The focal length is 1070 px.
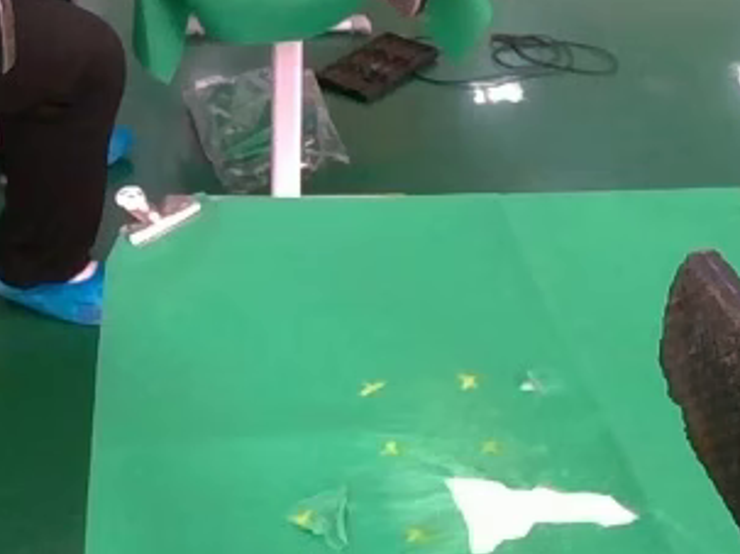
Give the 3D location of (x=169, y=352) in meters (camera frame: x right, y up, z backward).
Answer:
(-0.144, -0.054, -0.752)

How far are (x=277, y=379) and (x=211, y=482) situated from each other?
0.10 meters

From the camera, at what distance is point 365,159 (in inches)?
95.96

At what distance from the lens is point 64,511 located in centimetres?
160.9

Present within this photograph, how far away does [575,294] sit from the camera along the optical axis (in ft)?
2.72

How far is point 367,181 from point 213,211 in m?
1.49

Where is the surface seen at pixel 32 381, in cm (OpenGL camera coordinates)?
(-59.0, -18.4, -181.9)

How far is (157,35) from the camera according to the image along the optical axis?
72.19 inches

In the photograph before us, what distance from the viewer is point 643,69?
285.3cm

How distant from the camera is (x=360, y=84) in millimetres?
2683

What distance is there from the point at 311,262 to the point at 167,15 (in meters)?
1.12

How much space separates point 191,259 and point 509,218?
26.7 centimetres

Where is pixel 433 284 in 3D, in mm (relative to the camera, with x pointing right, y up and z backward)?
(46, -5, -832)

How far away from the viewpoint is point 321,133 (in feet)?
8.03

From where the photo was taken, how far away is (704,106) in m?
2.72

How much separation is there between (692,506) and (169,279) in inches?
15.69

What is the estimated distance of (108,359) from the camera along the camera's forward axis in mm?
743

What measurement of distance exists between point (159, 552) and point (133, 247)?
30.2 centimetres
